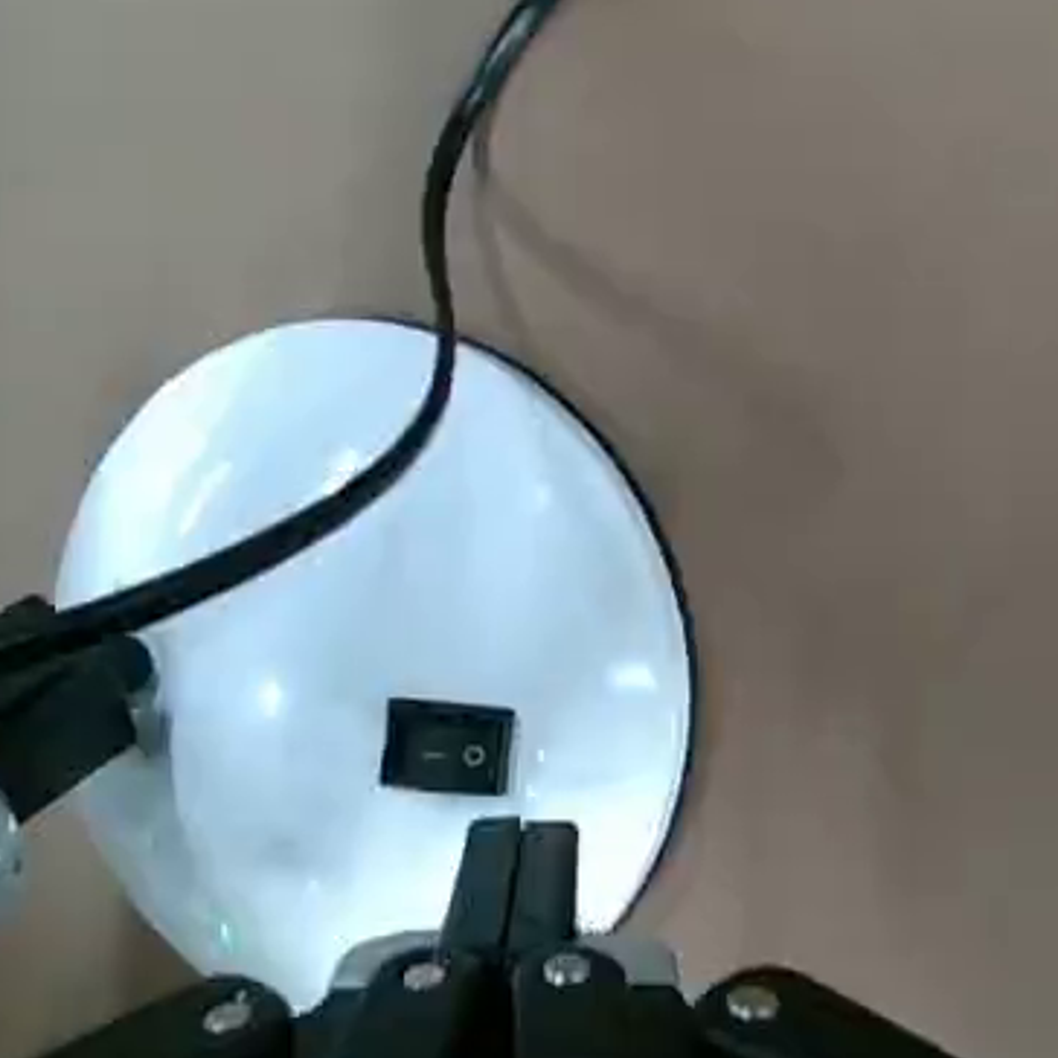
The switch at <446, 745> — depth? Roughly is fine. 0.20 meters
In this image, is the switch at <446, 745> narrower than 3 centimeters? yes
